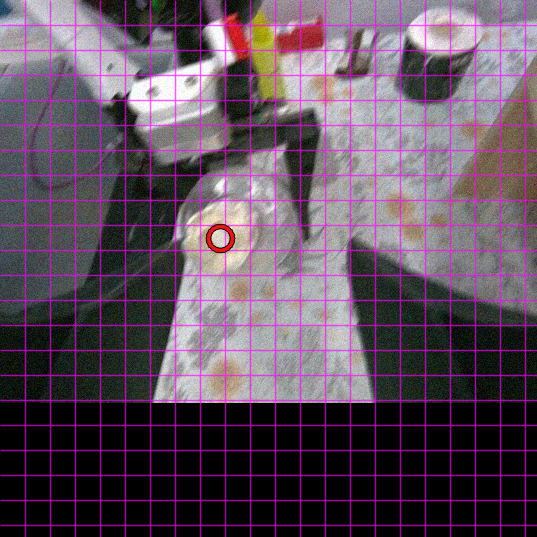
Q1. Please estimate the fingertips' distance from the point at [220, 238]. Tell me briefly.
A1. The point at [220, 238] lies roughly 2.1 centimetres from the fingertips.

